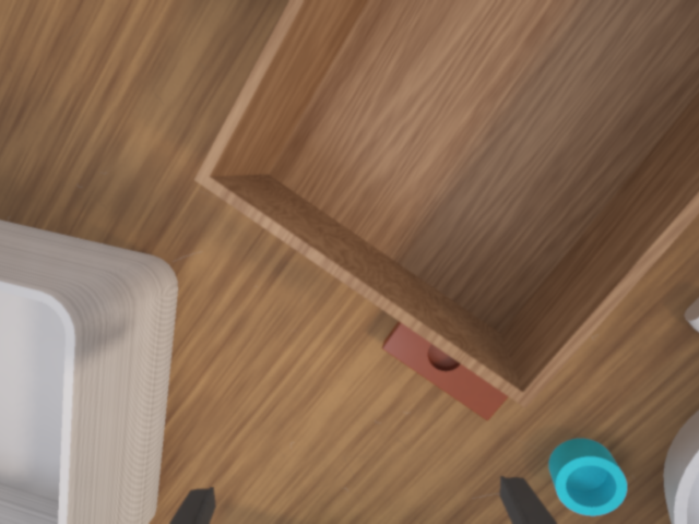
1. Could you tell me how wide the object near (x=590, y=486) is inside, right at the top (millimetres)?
22
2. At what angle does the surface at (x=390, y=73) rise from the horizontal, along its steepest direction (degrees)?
0
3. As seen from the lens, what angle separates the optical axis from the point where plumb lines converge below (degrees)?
16
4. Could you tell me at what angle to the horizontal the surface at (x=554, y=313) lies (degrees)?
90
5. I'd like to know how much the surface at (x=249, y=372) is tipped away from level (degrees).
0
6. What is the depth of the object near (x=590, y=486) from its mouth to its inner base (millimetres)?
12
